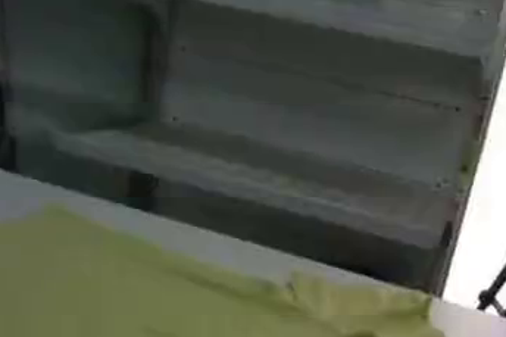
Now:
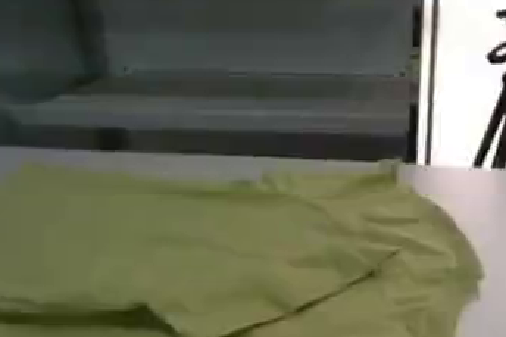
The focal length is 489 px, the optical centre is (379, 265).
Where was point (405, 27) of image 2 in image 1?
[454, 144]
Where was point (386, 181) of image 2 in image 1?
[416, 317]
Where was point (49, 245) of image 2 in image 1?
[37, 313]
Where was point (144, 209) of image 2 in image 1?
[153, 291]
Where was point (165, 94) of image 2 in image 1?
[206, 152]
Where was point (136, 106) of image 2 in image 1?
[174, 158]
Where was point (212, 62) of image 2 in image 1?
[259, 132]
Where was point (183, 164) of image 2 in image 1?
[206, 242]
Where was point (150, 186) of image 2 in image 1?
[167, 262]
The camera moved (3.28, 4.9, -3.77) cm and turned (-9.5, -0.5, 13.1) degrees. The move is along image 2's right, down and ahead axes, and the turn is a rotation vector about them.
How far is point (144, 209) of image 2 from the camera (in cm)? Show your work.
Same point in image 1: (153, 291)
Lens distortion: small
With the camera's turn undone = (153, 291) rotated by (9.5, 0.5, -13.1) degrees = (161, 260)
Shift in y = 260 - 209 = 51 px
Pixels from centre = 260 - 265 = -5 px
Depth = (focal length · move down - pixels from centre · move ahead) / shift = (489 · 4.9 - (-5) · (-3.77)) / 51 = (2396.1 - 18.85) / 51 = 2377.25 / 51 = 46.6 cm
